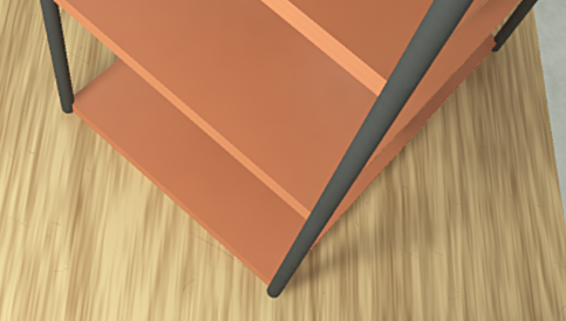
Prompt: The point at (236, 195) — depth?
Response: 700mm

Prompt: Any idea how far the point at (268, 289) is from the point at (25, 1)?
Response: 394mm

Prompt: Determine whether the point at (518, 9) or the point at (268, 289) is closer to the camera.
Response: the point at (268, 289)

